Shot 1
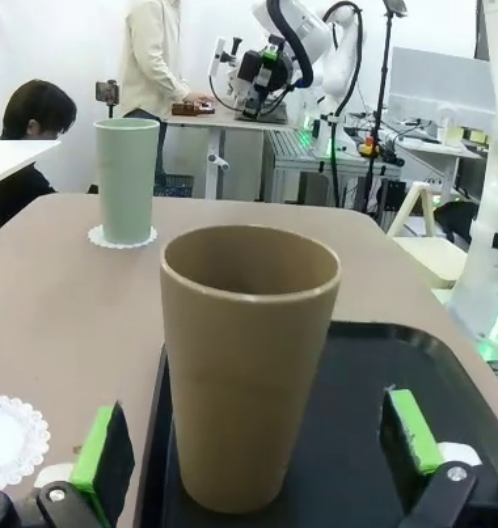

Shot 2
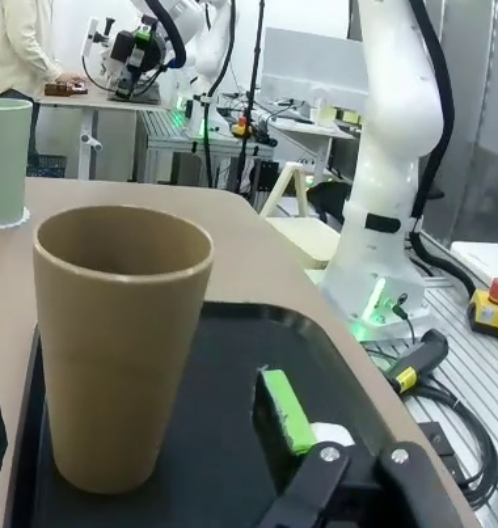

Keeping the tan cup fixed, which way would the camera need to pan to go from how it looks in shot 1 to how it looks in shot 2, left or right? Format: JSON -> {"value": "right"}
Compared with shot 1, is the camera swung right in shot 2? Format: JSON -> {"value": "yes"}
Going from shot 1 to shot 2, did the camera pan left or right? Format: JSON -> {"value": "right"}
